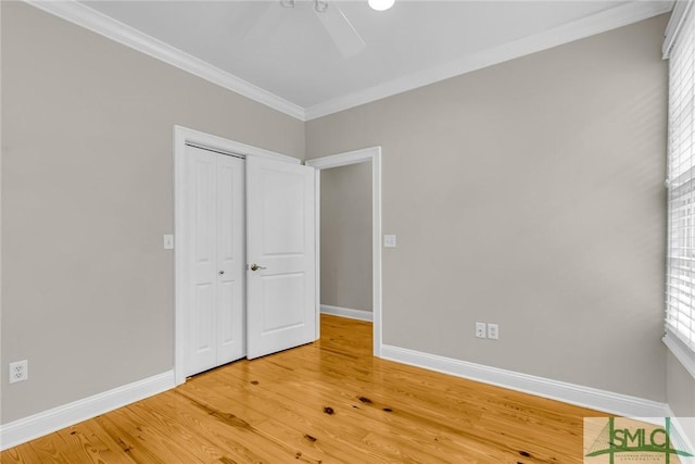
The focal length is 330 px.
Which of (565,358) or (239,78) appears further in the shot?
(239,78)

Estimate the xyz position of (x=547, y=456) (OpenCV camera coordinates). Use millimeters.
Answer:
(1081, 1212, 1761)

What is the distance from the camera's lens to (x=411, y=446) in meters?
1.86

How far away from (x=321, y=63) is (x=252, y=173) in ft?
3.97

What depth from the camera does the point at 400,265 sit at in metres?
3.19

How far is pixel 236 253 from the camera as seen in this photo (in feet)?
10.6

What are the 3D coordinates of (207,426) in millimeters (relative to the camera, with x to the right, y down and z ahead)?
(-881, 1227, 2061)

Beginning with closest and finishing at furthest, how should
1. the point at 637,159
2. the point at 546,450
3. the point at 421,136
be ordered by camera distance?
the point at 546,450
the point at 637,159
the point at 421,136

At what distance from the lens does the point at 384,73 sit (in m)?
3.05

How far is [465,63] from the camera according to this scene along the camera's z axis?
2.81 m

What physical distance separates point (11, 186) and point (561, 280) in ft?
11.9

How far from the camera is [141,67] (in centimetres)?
251

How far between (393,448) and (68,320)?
218 centimetres

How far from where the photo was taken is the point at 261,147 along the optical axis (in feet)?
11.2

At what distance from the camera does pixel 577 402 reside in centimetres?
232

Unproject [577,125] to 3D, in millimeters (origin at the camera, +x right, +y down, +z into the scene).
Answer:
(1661, -770, 2361)

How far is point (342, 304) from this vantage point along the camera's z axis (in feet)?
16.9

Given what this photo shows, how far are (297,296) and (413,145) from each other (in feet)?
6.63

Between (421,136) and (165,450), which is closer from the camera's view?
(165,450)

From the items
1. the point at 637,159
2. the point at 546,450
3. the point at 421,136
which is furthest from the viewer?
the point at 421,136

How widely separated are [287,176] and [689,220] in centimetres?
313

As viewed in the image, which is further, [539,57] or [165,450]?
[539,57]

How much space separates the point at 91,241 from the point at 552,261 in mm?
3294
